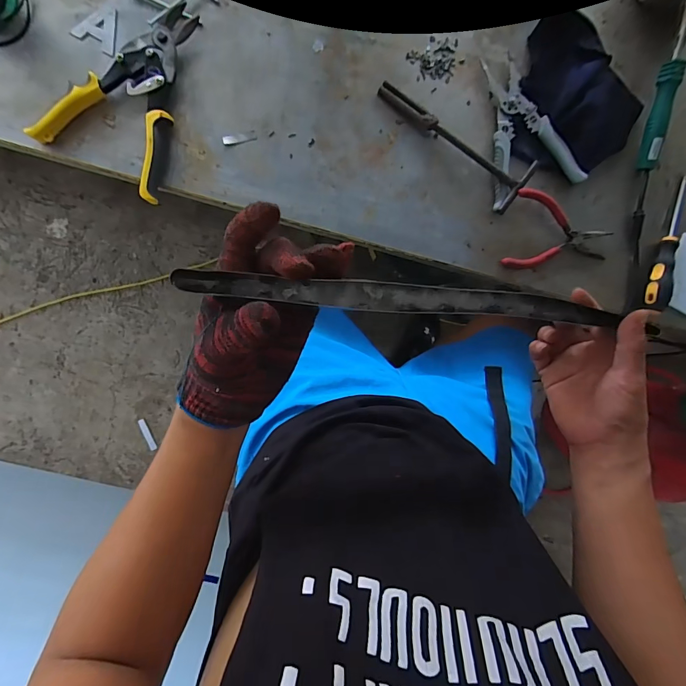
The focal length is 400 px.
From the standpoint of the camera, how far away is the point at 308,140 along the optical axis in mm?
506

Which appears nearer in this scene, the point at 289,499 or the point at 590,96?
the point at 289,499

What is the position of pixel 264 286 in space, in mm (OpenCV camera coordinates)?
(-57, -41, 287)

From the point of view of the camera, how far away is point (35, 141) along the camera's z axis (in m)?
0.476

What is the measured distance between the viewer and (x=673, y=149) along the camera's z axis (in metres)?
0.549

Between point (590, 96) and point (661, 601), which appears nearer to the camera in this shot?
point (661, 601)

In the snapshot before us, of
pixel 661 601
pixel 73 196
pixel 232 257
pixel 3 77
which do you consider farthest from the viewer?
pixel 73 196

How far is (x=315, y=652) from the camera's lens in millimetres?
225

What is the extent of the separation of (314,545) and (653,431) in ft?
3.528

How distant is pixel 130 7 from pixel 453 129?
0.427 meters

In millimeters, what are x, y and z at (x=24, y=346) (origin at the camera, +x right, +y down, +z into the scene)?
(-949, 12, 1178)

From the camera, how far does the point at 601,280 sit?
550mm

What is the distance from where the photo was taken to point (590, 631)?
0.244m

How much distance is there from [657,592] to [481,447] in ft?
0.642

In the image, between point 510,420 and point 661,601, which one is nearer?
point 661,601

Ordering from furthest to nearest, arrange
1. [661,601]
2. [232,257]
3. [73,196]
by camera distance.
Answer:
[73,196] > [661,601] > [232,257]

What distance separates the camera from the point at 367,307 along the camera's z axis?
31.4 cm

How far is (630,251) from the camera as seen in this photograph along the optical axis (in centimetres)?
54.8

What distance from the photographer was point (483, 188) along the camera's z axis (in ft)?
1.735

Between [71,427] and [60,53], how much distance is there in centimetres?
105.6

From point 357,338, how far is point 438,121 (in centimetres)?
30.4

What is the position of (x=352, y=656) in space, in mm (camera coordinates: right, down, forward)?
(6, 185, 233)

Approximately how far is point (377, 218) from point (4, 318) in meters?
1.246
